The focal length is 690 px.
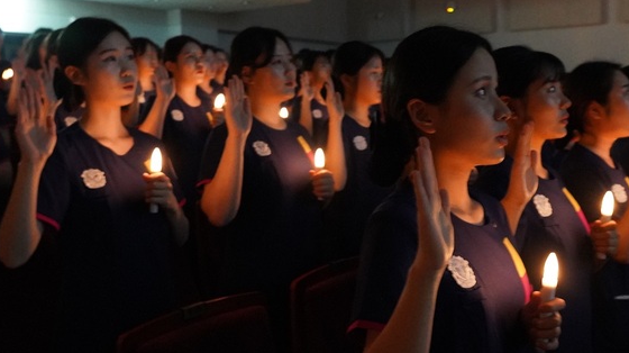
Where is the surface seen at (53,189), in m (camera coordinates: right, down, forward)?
(-0.69, 0.03, 1.85)

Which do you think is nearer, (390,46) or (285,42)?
(285,42)

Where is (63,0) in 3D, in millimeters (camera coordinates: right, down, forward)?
(-3872, -2716, 10718)

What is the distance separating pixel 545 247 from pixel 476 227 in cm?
61

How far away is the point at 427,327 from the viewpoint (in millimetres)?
1082

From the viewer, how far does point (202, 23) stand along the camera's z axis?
41.1 ft

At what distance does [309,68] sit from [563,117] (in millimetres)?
3813

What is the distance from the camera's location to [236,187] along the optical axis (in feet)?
7.70

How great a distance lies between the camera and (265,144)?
261 cm

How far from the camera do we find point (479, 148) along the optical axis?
1.34 m

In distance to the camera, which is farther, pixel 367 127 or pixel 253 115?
pixel 367 127

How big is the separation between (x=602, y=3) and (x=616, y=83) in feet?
33.3

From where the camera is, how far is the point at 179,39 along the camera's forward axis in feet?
14.6

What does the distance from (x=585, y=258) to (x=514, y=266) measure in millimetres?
725

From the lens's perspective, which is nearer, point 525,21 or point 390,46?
point 525,21

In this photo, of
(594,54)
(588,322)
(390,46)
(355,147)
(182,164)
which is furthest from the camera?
(390,46)

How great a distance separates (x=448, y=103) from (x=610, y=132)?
128 centimetres

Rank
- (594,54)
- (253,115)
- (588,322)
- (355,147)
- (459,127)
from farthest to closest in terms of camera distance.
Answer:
1. (594,54)
2. (355,147)
3. (253,115)
4. (588,322)
5. (459,127)

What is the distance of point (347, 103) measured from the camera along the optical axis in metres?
3.56

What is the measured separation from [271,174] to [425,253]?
1.53 meters

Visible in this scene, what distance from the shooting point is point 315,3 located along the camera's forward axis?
1444cm

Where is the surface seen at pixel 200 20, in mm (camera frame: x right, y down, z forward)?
(-2056, -2811, 12499)

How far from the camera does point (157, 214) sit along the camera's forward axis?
2.05 m
